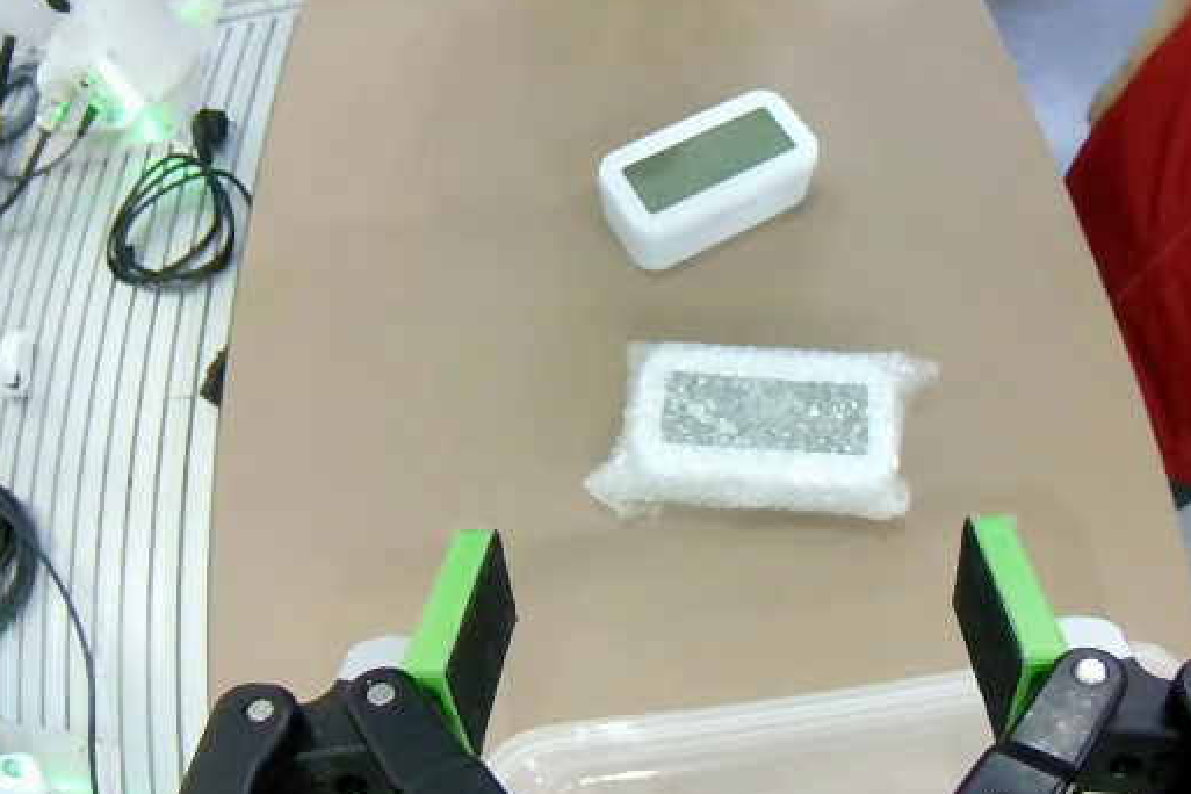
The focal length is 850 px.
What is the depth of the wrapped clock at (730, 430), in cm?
44.3
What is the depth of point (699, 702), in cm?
41.6
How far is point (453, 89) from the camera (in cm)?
61.1
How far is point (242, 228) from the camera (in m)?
0.70
